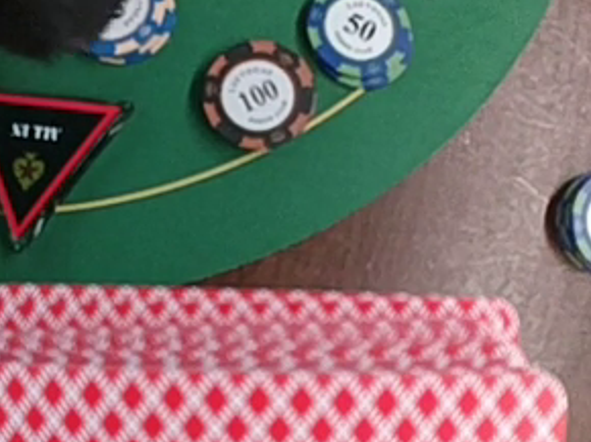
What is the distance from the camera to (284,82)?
0.809ft

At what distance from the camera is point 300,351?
0.216 ft

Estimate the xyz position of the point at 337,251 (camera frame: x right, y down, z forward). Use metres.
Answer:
(0.016, 0.011, 0.257)

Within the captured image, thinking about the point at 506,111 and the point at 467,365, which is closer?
the point at 467,365

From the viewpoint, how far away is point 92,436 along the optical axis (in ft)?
0.195

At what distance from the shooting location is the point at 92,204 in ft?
0.809

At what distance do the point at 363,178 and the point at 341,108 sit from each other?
0.090 ft

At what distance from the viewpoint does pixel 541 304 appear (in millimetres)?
264

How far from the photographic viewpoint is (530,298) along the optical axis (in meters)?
0.264

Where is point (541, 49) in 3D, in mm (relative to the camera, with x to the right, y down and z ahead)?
(103, -73, 271)

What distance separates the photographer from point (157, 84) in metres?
0.252

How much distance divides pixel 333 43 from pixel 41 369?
0.213 metres

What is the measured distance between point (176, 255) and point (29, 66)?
0.308 feet

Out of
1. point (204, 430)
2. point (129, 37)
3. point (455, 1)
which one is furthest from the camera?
point (455, 1)

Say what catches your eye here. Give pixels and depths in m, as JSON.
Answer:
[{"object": "black-and-red triangular marker", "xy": [41, 147], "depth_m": 0.236}]

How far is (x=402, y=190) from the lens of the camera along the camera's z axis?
0.261 m

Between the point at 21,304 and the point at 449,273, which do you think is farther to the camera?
the point at 449,273
